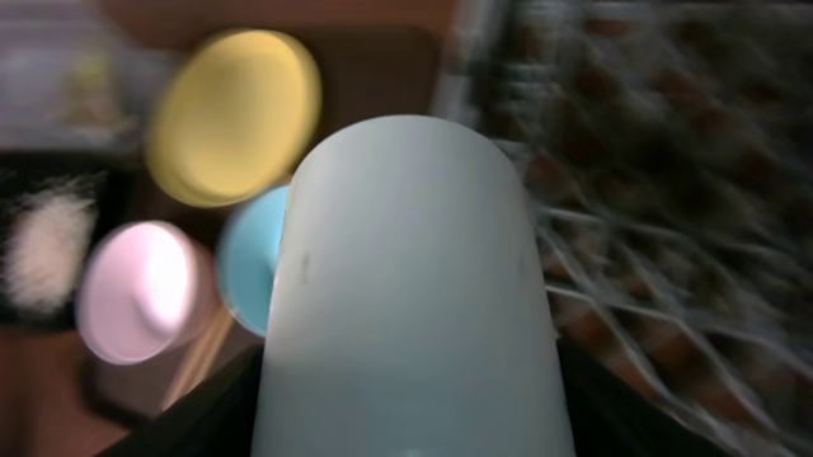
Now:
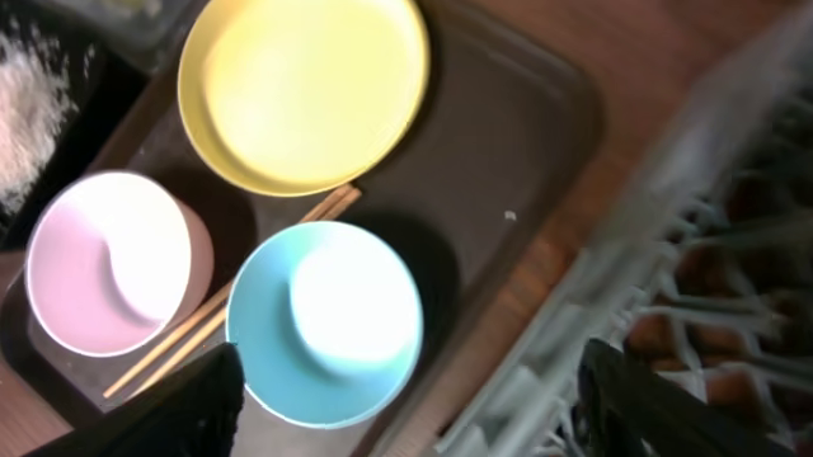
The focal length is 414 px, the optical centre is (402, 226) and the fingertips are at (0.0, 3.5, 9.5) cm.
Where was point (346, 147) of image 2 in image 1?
[276, 149]
